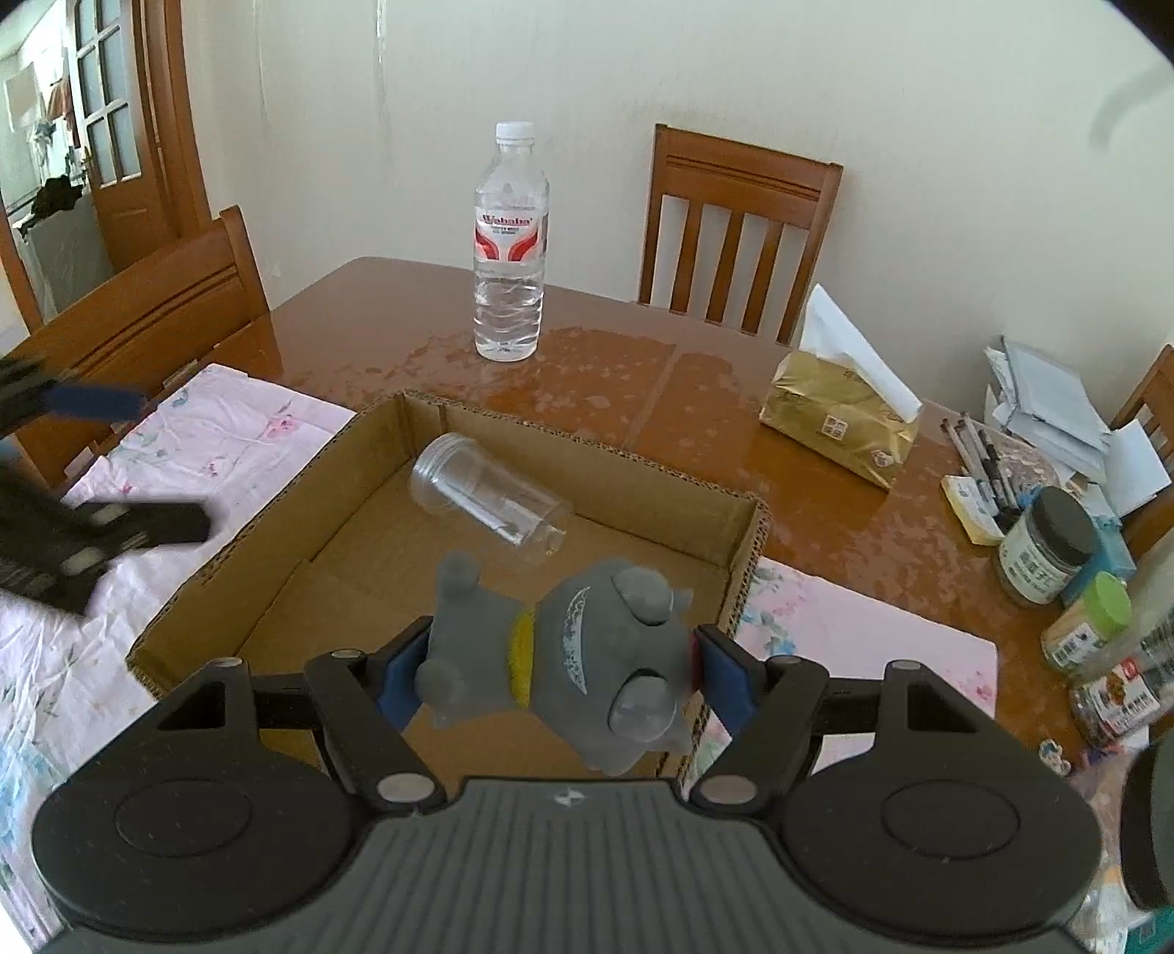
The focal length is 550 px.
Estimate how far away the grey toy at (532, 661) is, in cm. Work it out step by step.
Actual span ≈ 5.7 cm
Edges: (428, 654), (692, 672)
Span in the image = √((692 − 428)² + (672 − 654)²) = 265 px
Depth = focal length × actual span ÷ span in the image = 550 × 5.7 ÷ 265 = 11.8 cm
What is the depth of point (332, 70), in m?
1.028
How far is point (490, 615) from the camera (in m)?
0.119
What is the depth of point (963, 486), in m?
0.402
